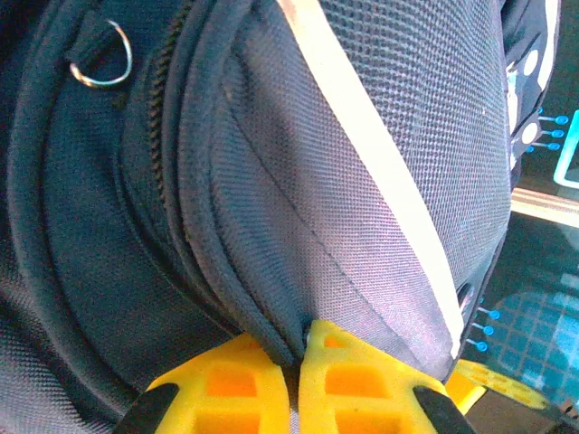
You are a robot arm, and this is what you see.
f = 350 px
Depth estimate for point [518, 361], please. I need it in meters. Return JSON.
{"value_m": 0.70}

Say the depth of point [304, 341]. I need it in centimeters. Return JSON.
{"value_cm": 8}

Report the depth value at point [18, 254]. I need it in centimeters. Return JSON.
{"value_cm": 7}

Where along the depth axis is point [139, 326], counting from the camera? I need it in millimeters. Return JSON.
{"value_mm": 84}

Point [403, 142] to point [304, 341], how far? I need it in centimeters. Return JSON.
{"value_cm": 6}

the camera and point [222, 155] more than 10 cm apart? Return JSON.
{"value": false}

